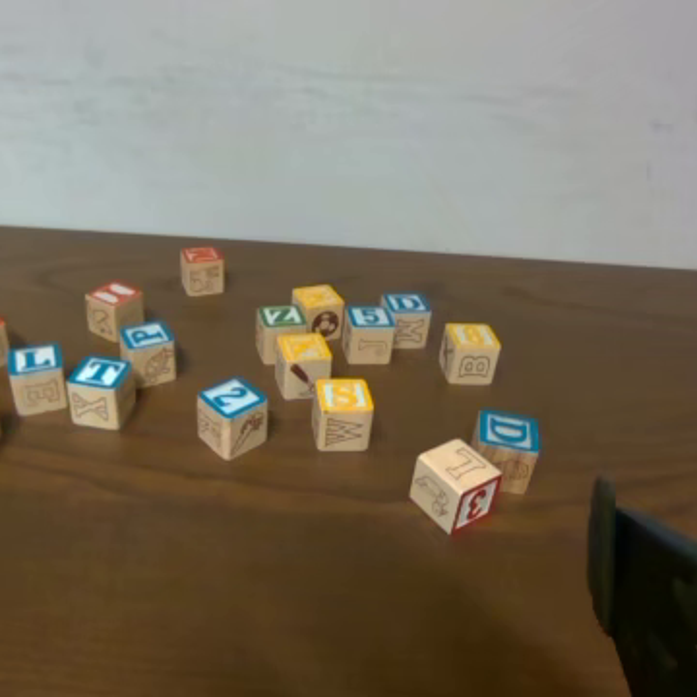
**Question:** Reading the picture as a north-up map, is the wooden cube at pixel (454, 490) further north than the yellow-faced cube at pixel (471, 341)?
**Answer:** No.

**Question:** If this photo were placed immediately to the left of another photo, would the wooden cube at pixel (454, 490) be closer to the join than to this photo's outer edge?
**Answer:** Yes.

